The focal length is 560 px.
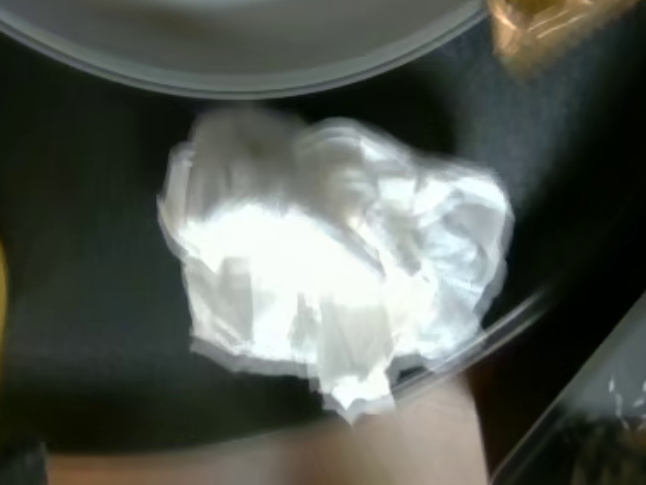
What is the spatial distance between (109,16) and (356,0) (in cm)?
6.2

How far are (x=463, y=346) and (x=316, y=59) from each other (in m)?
0.094

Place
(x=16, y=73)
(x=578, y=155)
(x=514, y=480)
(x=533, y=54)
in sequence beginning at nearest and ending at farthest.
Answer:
(x=533, y=54)
(x=16, y=73)
(x=578, y=155)
(x=514, y=480)

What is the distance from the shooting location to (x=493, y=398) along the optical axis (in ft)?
0.745

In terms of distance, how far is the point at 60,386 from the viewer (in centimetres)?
21.5

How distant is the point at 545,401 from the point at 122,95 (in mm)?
167

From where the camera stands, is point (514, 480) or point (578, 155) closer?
point (578, 155)

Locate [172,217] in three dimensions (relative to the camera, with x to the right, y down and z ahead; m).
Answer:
(-0.038, -0.006, 0.140)

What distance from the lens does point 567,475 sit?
248mm

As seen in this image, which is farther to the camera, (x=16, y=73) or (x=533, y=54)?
(x=16, y=73)

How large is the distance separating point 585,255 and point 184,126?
0.131 m

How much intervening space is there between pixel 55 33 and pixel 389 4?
81 millimetres

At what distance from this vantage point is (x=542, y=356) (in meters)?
0.200

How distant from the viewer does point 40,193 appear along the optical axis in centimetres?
17.1

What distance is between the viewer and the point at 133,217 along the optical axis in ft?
0.584

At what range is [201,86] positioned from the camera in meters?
0.140

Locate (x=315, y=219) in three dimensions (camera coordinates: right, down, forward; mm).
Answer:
(-2, -6, 135)

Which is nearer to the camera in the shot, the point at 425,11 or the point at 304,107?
the point at 425,11

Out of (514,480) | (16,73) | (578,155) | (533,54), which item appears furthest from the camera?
(514,480)

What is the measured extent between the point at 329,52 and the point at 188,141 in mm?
52

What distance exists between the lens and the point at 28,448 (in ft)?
0.287

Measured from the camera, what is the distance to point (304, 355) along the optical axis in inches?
6.18

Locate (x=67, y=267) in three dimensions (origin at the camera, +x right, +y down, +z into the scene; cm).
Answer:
(-8.7, 0.8, 18.6)
